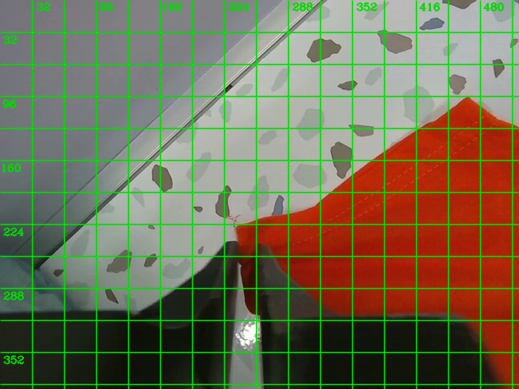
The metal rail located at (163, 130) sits 213 mm from the camera.
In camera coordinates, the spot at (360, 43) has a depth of 184 mm.
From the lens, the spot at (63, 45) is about 158 mm away.
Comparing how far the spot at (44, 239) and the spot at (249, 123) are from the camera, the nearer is the spot at (249, 123).
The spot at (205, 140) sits 201 mm from the camera.
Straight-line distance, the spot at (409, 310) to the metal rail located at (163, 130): 182 mm.
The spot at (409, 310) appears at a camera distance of 153 mm.
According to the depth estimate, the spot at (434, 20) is 175 mm from the camera.
